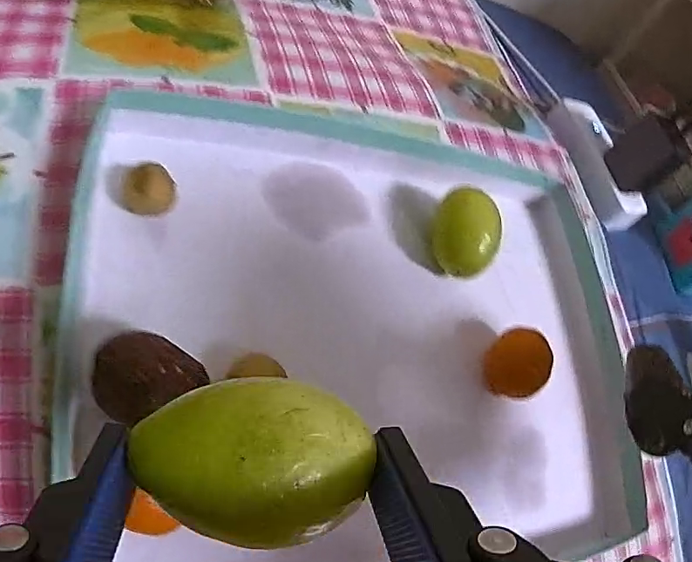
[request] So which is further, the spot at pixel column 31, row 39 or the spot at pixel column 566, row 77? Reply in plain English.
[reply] The spot at pixel column 566, row 77, I'd say.
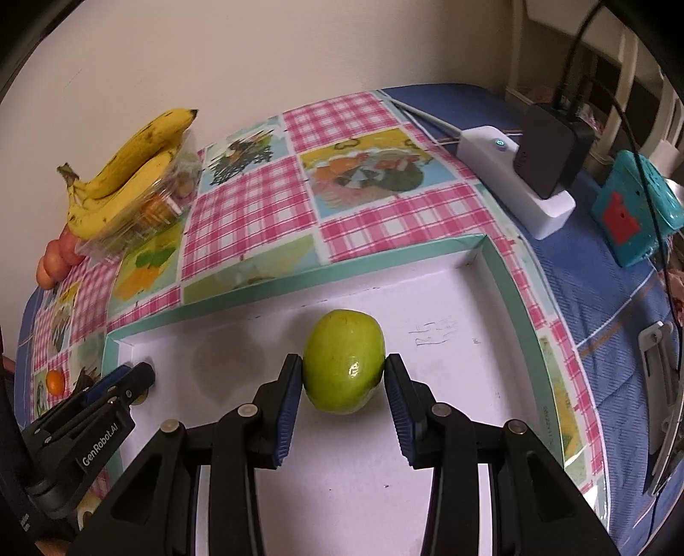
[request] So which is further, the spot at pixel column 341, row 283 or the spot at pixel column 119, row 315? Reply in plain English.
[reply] The spot at pixel column 119, row 315, I'd say.
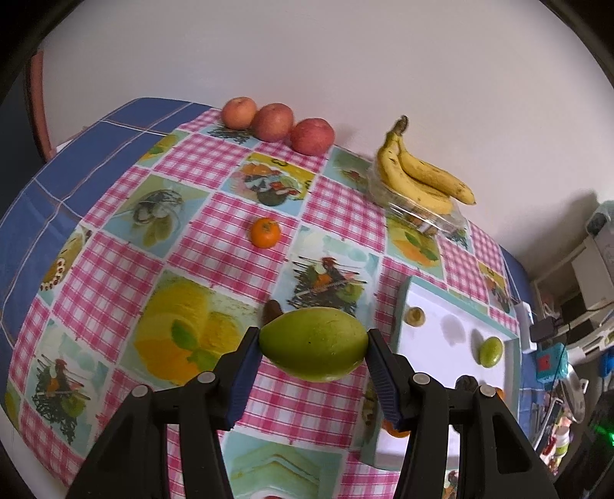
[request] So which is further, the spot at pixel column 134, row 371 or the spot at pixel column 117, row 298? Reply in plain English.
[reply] The spot at pixel column 117, row 298, I'd say.
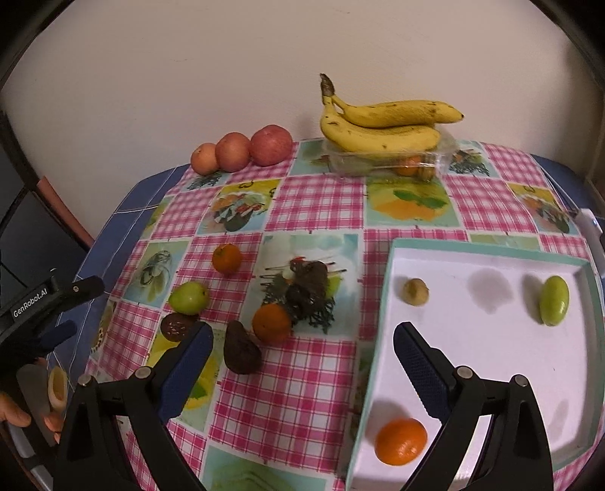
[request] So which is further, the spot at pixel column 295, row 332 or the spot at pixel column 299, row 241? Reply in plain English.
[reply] The spot at pixel column 299, row 241, I'd say.
